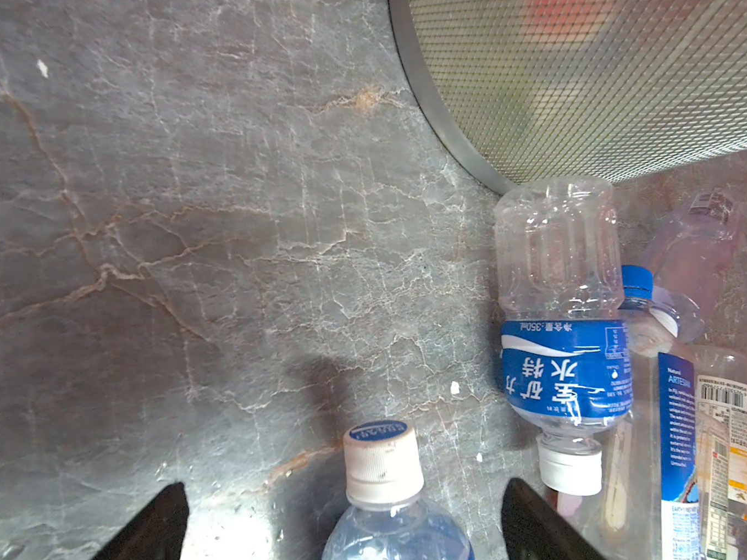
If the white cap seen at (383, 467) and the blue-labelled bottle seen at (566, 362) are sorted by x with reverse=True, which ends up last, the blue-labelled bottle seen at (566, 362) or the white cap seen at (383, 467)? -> the white cap
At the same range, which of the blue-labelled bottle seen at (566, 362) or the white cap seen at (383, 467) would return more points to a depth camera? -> the blue-labelled bottle
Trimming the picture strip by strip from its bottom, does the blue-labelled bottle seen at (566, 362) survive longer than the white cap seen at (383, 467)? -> yes
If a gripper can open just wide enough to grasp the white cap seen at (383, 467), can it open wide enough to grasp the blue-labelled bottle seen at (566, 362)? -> no
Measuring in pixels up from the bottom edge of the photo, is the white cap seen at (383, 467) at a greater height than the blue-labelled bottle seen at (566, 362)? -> no
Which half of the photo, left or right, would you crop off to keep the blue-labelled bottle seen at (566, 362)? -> left
